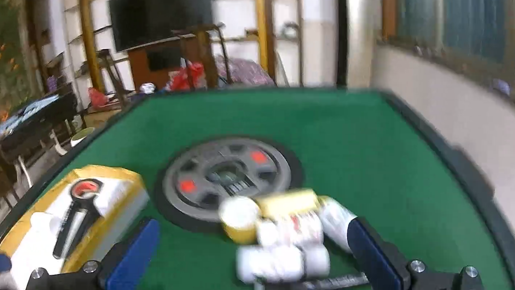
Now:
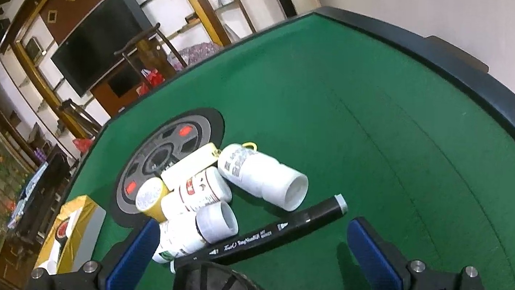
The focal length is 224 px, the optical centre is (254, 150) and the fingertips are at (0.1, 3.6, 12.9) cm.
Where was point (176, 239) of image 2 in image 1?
[281, 267]
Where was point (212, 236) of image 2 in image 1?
[312, 273]
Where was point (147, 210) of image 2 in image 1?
[234, 226]
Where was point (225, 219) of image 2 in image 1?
[327, 261]
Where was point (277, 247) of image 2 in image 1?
out of view
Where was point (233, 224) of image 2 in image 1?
[328, 266]
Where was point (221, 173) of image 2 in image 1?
[322, 222]
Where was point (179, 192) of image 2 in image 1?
[284, 226]
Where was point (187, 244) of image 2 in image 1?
[288, 274]
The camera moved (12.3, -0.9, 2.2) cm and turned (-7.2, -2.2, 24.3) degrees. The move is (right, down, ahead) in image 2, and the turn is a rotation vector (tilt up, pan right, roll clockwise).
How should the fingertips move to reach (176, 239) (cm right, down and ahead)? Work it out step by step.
Match in image 1: (281, 267)
Lens distortion: too large to triangulate
Depth ~ 15.6 cm
Right of the camera ~ -6.1 cm
Down from the camera ~ 6.8 cm
Offset = (right, down, depth) - fingertips = (-6.1, 6.8, 15.6) - (0.1, 3.6, 12.9) = (-6.2, 3.2, 2.7) cm
Would closing now pinch that exact spot? no
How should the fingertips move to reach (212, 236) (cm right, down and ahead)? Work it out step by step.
Match in image 1: (312, 273)
Lens distortion: too large to triangulate
Depth ~ 15.4 cm
Right of the camera ~ -3.1 cm
Down from the camera ~ 6.3 cm
Offset = (right, down, depth) - fingertips = (-3.1, 6.3, 15.4) - (0.1, 3.6, 12.9) = (-3.2, 2.7, 2.5) cm
Would closing now pinch that exact spot? no
